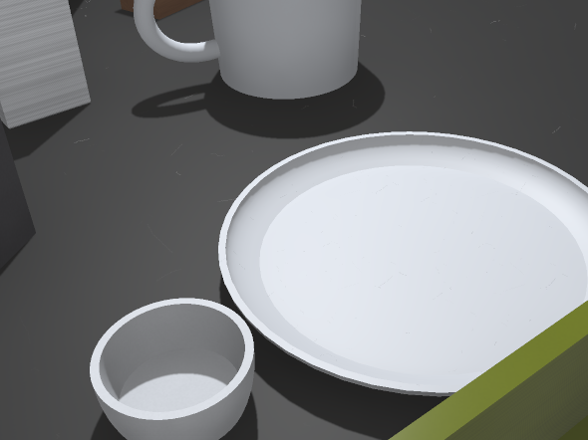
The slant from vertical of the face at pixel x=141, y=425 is 2°.
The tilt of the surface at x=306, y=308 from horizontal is 0°.
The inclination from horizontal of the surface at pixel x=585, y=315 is 0°.
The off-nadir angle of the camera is 53°.
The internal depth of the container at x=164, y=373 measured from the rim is 17mm.
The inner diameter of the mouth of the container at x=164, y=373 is 42mm.
